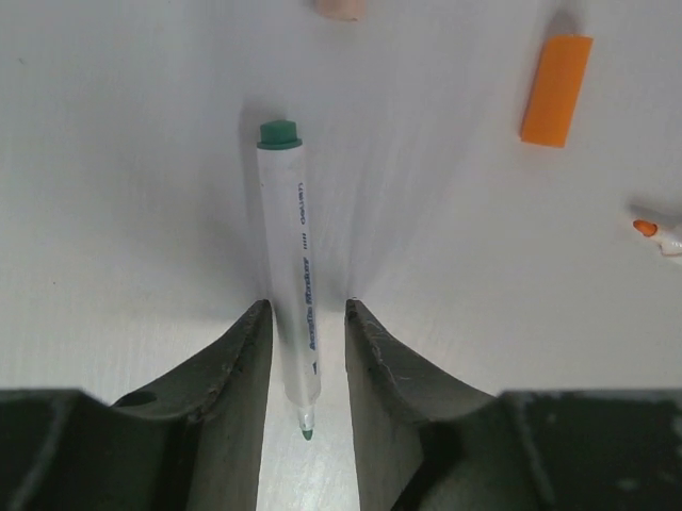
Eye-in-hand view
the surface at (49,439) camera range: 31 mm
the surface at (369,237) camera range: 147 mm
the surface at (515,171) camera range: 148 mm
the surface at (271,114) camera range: 129 mm
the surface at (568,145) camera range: 148 mm
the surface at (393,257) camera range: 151 mm
